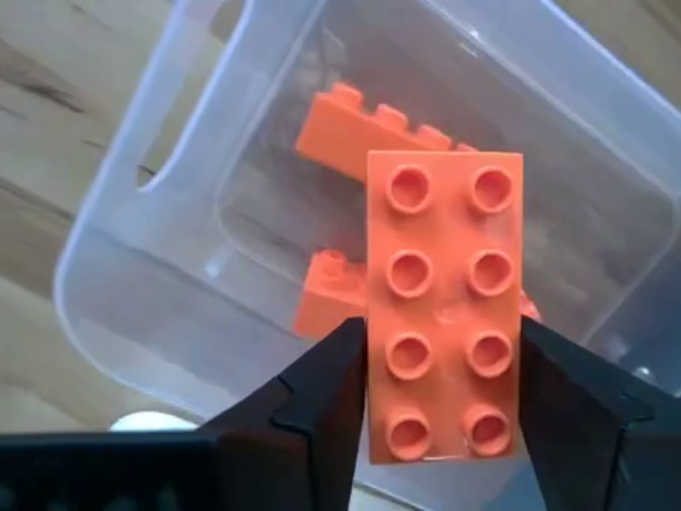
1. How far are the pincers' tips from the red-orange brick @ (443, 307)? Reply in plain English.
Measured at the fingertips, my distance to the red-orange brick @ (443, 307) is 18 mm.
